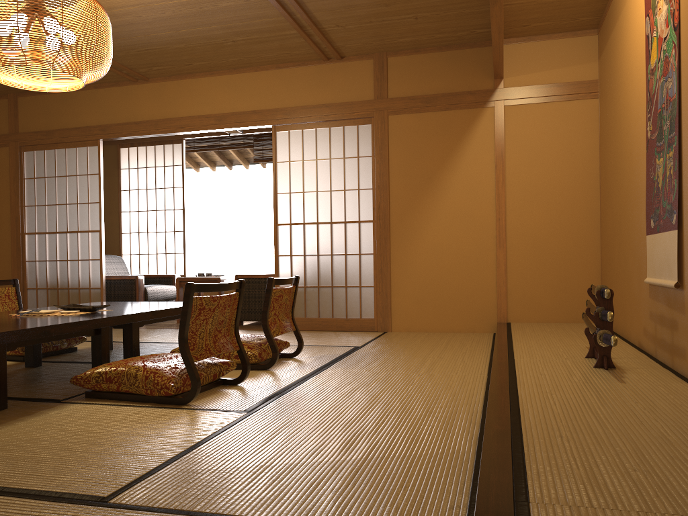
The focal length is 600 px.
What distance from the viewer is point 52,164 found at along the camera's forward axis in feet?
32.4

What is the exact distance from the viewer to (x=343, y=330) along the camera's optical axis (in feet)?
18.0

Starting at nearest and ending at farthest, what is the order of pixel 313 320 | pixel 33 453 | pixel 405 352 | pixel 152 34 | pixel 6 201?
pixel 33 453 → pixel 405 352 → pixel 152 34 → pixel 313 320 → pixel 6 201

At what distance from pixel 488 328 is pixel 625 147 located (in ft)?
6.23

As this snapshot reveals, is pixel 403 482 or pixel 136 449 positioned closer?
pixel 403 482

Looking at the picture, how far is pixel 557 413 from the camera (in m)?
2.03

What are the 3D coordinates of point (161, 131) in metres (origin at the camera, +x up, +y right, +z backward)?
(1.38, -1.81, -5.91)

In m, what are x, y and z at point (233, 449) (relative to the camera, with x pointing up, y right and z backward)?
(-0.60, -0.37, -1.99)

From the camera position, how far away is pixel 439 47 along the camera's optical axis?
17.0 feet

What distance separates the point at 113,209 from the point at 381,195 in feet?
14.3

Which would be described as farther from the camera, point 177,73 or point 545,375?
point 177,73

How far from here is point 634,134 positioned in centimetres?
358

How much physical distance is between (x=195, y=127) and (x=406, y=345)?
10.0 feet

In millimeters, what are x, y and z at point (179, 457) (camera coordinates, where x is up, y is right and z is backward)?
(-605, -533, -1924)

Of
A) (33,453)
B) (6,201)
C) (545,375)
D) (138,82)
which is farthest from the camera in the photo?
(6,201)

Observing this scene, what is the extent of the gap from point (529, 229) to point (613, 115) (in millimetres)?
1138

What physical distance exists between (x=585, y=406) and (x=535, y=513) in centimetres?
102

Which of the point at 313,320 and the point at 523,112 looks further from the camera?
the point at 313,320

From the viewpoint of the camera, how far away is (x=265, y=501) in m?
1.55

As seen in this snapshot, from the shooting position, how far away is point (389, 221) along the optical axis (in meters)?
5.33

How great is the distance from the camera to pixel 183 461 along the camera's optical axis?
1886 mm

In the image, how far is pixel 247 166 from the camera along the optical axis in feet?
30.6

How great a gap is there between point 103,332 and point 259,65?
10.8 ft
